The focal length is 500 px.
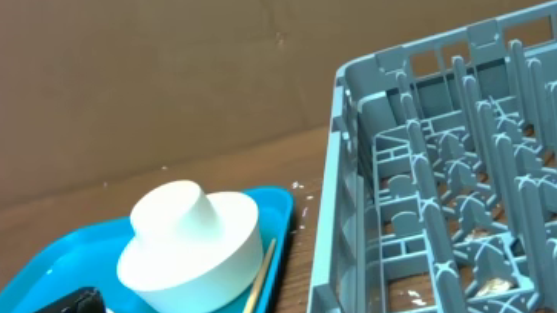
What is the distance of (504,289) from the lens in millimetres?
299

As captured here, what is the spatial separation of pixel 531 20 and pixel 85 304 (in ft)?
1.591

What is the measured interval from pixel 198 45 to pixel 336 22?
0.174 m

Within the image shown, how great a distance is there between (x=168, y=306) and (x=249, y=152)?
0.298 meters

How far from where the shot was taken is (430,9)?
0.551 meters

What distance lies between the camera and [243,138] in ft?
2.239

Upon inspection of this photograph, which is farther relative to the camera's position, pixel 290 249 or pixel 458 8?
pixel 458 8

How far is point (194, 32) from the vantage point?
2.034 feet

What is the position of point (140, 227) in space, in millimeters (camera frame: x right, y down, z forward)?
(-101, 52, 389)

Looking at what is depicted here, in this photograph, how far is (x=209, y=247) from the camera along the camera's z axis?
38.9 centimetres

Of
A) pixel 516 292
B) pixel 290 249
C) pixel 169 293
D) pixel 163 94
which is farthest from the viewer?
pixel 163 94

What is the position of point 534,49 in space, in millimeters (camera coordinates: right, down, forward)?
(251, -104, 455)

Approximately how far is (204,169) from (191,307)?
0.974 ft

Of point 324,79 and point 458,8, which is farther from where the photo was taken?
point 324,79

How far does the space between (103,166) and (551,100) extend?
23.54 inches

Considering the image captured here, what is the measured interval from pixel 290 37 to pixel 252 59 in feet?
0.186

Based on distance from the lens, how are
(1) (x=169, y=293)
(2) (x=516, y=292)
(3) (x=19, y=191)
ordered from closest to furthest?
(2) (x=516, y=292) → (1) (x=169, y=293) → (3) (x=19, y=191)

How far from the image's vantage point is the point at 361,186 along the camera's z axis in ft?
1.189

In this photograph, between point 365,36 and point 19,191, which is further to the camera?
point 19,191

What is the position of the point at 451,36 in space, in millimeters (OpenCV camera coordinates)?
(174, -121, 477)

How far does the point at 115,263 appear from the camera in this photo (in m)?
0.528

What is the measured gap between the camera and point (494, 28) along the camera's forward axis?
46.7 centimetres

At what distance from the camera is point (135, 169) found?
0.739 metres
